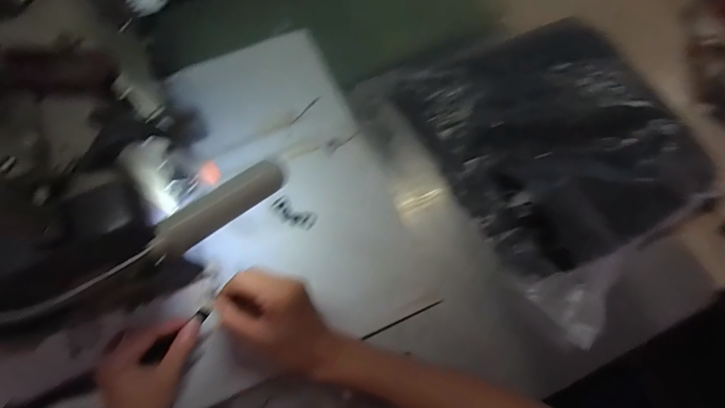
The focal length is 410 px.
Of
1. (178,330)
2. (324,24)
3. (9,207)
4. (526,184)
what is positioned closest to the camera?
(9,207)

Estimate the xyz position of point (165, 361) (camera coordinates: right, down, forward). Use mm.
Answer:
(-166, 133, 344)

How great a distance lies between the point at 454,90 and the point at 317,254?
0.24 m

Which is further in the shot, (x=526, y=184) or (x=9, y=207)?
(x=526, y=184)

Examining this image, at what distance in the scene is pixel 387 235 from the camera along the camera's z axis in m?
0.46

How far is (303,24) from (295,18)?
0.01 metres

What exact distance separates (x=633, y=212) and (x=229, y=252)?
1.399 feet

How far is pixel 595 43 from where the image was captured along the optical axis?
19.02 inches

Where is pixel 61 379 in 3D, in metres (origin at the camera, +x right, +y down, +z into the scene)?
(-0.291, 0.170, 0.396)

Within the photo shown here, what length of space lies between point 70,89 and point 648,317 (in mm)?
517

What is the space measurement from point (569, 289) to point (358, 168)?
0.26m

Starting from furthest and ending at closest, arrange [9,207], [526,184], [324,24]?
[324,24] > [526,184] > [9,207]

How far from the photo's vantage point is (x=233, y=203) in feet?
0.82

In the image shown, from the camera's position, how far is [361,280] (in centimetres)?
44.0

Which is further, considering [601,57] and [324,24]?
[324,24]

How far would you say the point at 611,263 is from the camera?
16.23 inches

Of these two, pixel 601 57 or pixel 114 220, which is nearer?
pixel 114 220

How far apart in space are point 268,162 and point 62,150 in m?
0.11

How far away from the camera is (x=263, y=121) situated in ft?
1.64

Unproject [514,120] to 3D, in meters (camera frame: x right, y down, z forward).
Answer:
(0.169, -0.093, 0.454)

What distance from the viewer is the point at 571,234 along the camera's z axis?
0.42 meters

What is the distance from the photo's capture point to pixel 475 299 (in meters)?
0.43

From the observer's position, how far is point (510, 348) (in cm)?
40.7
